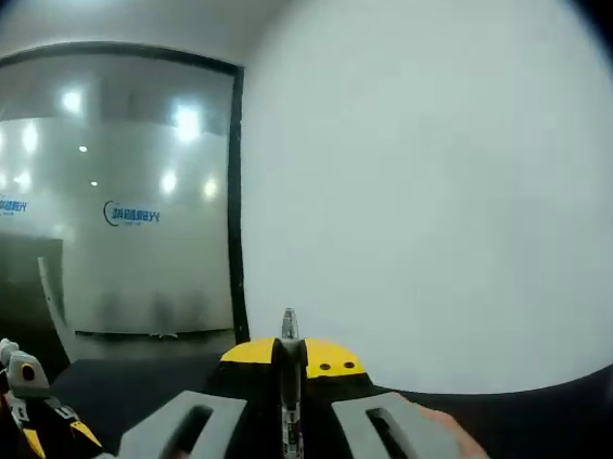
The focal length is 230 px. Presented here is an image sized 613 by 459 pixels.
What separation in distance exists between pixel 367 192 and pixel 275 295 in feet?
1.433

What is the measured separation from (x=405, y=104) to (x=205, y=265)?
86.1 cm

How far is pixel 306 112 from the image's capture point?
64.4 cm

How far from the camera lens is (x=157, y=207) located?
77.0 centimetres

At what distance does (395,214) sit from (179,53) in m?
1.501

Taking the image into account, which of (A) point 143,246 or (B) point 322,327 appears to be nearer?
(B) point 322,327

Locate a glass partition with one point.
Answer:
[90, 233]

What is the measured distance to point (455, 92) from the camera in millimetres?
299

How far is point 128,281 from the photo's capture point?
63.9cm

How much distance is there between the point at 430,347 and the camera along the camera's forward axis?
319mm

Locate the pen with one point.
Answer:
(291, 407)

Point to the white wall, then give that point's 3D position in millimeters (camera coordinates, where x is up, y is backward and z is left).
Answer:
(437,190), at (67, -343, -225)

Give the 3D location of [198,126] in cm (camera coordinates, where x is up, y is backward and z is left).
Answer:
(51.1, -95.6, 52.6)

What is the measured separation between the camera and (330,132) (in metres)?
0.558

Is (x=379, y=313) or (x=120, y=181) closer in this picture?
(x=379, y=313)

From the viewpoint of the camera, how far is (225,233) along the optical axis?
93.4cm

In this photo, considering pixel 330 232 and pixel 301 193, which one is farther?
pixel 301 193

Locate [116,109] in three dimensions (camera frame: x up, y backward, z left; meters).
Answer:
(0.579, -0.687, 0.884)

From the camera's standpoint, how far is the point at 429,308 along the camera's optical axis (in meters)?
0.336

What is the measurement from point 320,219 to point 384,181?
195 mm
